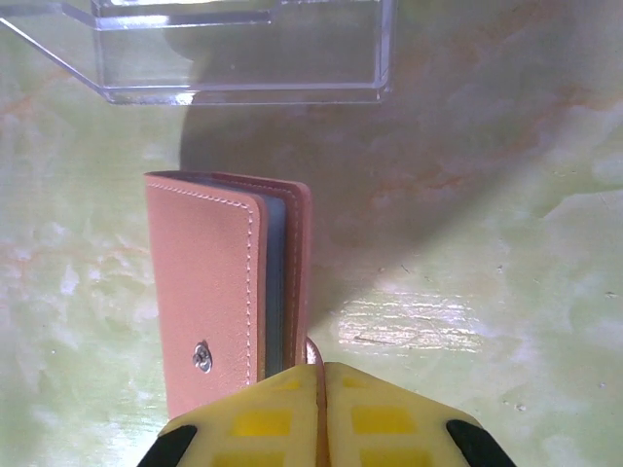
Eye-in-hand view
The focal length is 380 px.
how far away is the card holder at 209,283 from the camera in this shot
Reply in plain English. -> The picture puts the card holder at 209,283 at a depth of 9.8 cm.
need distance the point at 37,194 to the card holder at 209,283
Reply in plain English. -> The point at 37,194 and the card holder at 209,283 sit about 11.3 cm from each other.
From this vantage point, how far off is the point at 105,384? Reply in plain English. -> The point at 105,384 is at a depth of 17.8 cm.
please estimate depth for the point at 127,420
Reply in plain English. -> In this image, the depth of the point at 127,420 is roughly 18.1 cm.
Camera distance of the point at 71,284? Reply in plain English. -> From the lens, the point at 71,284 is about 16.7 cm away.
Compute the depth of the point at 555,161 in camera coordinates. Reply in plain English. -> Measured from the camera, the point at 555,161 is 12.3 cm away.
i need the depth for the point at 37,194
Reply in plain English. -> In this image, the depth of the point at 37,194 is roughly 15.9 cm.
